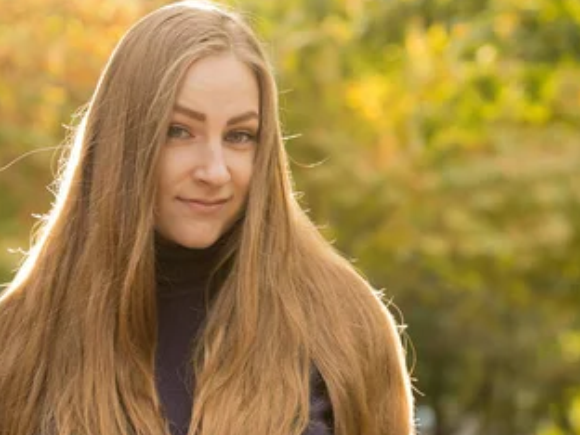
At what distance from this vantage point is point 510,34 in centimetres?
1174

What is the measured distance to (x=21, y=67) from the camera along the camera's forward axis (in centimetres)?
1557

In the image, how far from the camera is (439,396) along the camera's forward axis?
3311cm

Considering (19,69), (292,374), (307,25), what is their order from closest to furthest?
(292,374) → (307,25) → (19,69)

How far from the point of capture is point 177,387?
2811 mm

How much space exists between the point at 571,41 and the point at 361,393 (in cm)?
875

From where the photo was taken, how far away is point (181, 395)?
2.80m

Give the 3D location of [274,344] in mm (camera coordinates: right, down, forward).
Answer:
(-26, 207, 2772)

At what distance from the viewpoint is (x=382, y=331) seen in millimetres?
2813

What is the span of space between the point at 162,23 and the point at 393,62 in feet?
30.5

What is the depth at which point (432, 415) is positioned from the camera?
37.3 meters

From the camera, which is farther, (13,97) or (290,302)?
(13,97)

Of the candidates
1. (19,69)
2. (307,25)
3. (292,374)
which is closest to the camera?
(292,374)

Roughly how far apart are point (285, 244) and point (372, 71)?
9.76m

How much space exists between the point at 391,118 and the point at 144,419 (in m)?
17.2

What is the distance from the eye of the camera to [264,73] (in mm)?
2831

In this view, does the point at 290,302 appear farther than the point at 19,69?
No

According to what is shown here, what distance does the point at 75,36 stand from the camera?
14.5m

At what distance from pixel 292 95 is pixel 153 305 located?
16.8 m

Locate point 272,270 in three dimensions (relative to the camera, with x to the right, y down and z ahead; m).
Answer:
(-0.03, 0.09, 2.81)

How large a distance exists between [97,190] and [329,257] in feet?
1.34

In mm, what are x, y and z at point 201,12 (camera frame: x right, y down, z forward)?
(-148, -344, 2844)
